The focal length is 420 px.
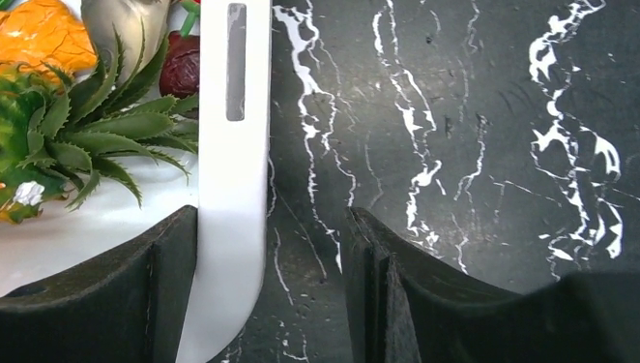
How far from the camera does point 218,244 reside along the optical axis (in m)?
0.140

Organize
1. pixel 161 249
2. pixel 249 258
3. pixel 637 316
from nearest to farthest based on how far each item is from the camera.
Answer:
pixel 637 316 → pixel 161 249 → pixel 249 258

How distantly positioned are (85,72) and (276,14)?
0.124 m

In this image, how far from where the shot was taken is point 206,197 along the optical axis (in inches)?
5.39

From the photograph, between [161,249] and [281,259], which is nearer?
[161,249]

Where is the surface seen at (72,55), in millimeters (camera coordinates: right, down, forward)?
(-145, -73, 232)

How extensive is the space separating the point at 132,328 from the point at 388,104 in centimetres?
22.5

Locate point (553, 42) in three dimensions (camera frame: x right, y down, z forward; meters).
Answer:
(0.148, -0.089, 0.272)

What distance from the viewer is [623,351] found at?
33 mm

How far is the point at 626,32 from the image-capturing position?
271 mm

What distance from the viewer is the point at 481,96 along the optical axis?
0.903 feet

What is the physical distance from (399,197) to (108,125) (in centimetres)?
18.3

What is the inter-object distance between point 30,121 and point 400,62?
0.218 m

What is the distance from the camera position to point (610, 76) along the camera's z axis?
10.77 inches

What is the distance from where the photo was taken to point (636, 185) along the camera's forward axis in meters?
0.280

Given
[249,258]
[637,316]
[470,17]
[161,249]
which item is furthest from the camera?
[470,17]

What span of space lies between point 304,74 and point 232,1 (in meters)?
0.145

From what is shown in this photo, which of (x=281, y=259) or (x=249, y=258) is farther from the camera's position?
(x=281, y=259)

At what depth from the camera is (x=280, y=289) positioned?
0.288 m

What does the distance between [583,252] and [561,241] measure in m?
0.016

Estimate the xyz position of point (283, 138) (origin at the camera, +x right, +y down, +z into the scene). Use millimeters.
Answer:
(-25, -29, 278)

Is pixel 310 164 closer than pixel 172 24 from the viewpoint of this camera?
No

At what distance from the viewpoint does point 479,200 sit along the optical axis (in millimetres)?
281
